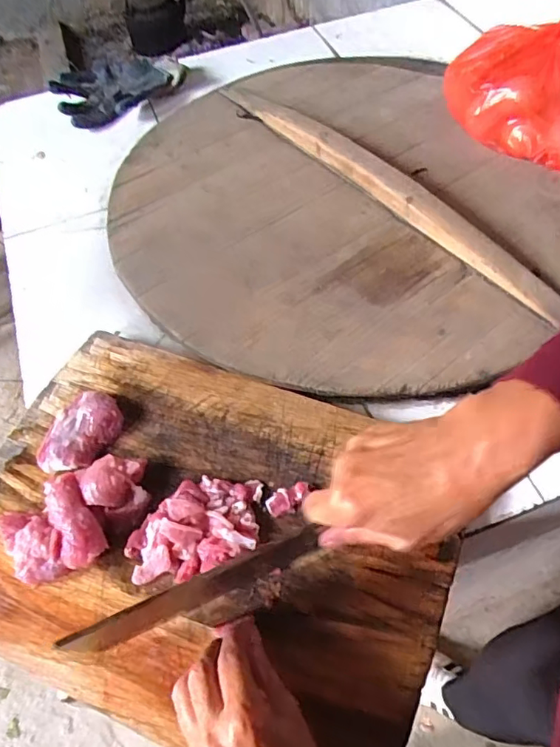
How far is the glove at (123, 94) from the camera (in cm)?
78.2
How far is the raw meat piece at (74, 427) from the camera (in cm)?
46.3
